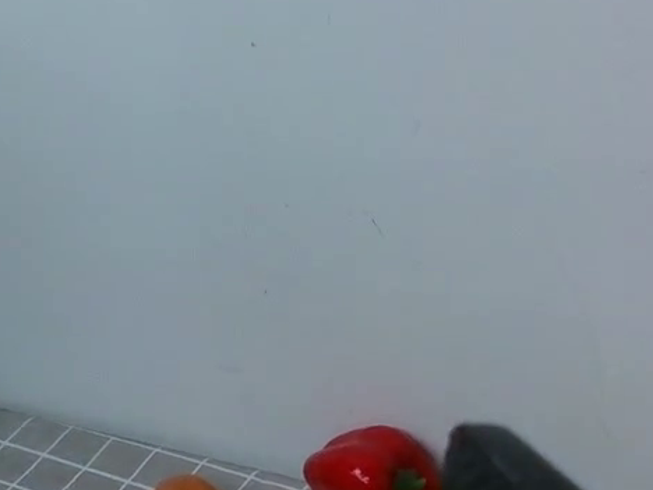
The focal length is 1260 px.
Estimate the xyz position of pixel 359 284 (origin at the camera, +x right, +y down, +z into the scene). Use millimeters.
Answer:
(21, 26, 855)

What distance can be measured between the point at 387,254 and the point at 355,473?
0.533 ft

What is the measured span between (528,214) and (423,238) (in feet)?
0.25

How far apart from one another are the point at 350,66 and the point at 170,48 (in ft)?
0.44

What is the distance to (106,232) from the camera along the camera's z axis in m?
0.96

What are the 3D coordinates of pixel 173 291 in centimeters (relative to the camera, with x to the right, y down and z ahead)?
(-11.5, 3.5, 95.3)

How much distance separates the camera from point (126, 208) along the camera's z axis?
931 millimetres

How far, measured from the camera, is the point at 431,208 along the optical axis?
79.1 centimetres

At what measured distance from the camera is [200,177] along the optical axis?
87.6 cm

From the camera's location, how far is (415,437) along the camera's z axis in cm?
91.1

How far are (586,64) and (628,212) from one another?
0.09 metres

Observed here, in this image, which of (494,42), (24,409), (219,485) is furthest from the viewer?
(24,409)

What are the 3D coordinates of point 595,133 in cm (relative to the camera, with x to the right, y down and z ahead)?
(14.4, -6.1, 71.0)

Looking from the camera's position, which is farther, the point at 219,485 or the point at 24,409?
the point at 24,409

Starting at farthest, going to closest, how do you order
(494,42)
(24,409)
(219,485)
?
1. (24,409)
2. (219,485)
3. (494,42)

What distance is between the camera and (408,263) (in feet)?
2.71

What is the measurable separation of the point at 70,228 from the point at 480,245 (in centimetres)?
34.7

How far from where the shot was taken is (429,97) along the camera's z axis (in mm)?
748

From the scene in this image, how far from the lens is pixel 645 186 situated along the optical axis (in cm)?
71.4

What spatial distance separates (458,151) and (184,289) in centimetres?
27.7

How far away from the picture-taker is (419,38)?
2.393 ft
